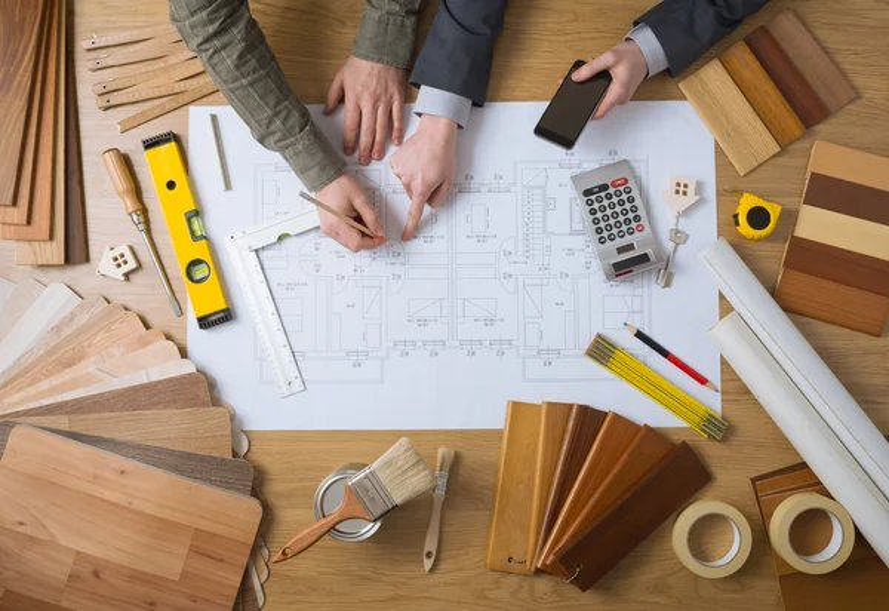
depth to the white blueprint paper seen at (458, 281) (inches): 66.7
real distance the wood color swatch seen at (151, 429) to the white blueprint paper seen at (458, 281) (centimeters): 51.3
